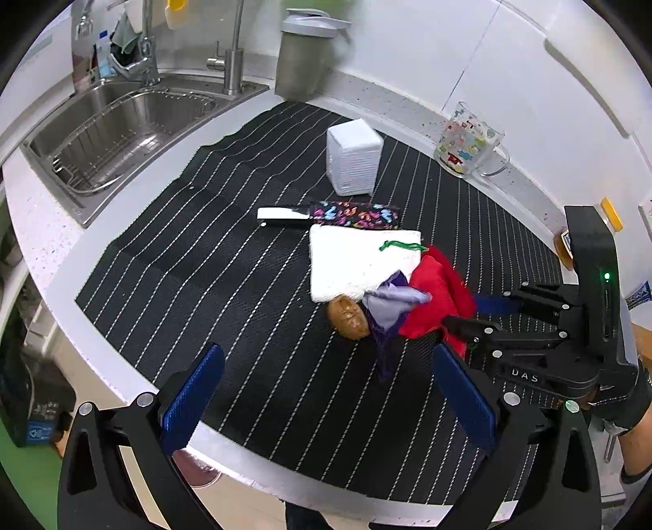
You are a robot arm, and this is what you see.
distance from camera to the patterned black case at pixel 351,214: 21 cm.
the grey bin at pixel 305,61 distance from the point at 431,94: 22 cm.
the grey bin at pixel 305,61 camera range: 29 cm.
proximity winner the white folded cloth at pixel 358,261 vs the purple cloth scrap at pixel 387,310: The purple cloth scrap.
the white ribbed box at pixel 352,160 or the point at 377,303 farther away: The white ribbed box at pixel 352,160.
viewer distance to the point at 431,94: 32 cm.
